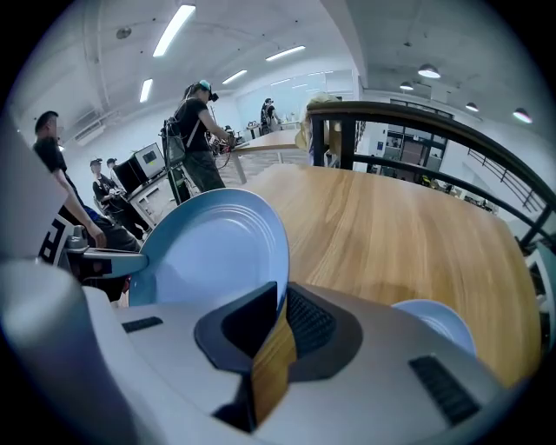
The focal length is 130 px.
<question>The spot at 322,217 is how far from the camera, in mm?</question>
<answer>309 mm from the camera.</answer>
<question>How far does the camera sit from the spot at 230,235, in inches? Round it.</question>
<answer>Roughly 7 in from the viewpoint.</answer>
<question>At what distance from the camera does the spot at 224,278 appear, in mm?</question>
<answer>Looks like 145 mm.</answer>
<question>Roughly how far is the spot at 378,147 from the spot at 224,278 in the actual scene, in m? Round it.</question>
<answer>7.02 m</answer>
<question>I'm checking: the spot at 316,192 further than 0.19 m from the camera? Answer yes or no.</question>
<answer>yes</answer>
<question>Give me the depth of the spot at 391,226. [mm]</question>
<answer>That's 249 mm.</answer>
